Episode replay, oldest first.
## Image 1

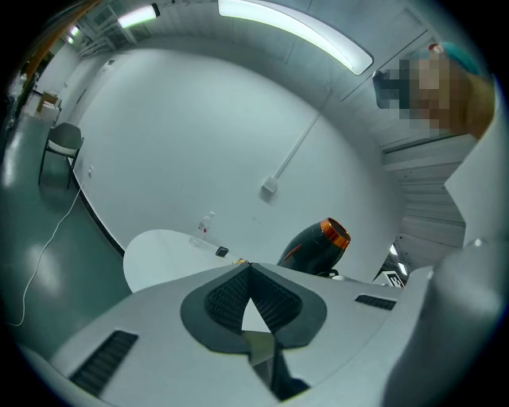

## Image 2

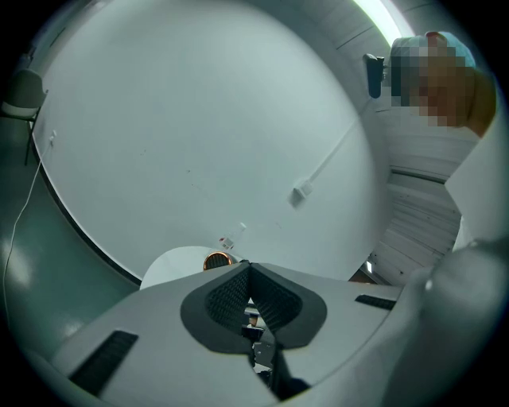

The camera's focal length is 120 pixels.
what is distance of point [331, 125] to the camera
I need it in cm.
64.3 centimeters.

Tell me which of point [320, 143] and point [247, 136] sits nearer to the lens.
Point [247, 136].

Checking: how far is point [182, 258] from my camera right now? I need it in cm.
39.2 centimeters.

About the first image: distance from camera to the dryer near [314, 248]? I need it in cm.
16.7 centimeters.

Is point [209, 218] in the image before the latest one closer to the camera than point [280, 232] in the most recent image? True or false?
True.

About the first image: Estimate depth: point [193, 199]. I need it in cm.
80.8 centimeters.

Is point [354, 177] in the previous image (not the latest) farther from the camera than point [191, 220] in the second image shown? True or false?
True.

